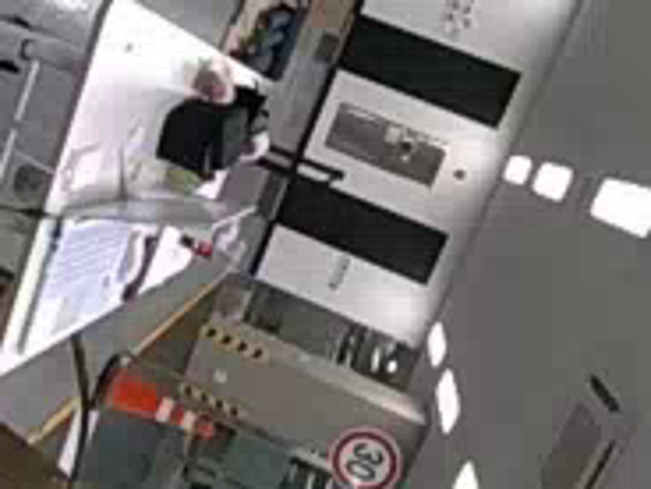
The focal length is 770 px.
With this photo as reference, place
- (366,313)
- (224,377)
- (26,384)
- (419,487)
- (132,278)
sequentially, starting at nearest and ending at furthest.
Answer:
(132,278), (26,384), (419,487), (224,377), (366,313)

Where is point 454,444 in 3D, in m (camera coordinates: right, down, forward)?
(1.070, 1.699, 6.658)

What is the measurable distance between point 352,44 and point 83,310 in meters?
7.793

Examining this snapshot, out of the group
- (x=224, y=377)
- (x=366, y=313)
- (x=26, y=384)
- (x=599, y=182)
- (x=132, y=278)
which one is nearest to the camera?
(x=132, y=278)

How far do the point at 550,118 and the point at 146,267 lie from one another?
722.5cm

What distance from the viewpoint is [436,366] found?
8576mm

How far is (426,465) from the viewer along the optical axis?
7.231m

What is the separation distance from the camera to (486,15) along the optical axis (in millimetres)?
8771

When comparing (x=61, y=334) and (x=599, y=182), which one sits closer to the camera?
(x=61, y=334)

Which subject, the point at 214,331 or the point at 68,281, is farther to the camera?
the point at 214,331

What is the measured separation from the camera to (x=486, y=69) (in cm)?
885.0

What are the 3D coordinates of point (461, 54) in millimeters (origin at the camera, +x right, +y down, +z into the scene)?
(1486, -2115, 8824)

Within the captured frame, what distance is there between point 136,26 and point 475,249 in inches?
323.17

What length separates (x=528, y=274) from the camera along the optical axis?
6605mm

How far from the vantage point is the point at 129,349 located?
18.126 feet

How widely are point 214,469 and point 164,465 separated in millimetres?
685

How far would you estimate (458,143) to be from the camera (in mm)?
8924

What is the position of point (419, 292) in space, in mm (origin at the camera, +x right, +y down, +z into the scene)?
(1052, 557, 9082)

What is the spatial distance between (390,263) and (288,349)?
1.652 meters

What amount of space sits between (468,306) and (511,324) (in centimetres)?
174.0

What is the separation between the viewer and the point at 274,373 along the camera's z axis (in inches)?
315.56

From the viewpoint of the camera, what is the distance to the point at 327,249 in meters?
9.000

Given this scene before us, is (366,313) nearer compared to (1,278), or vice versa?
(1,278)
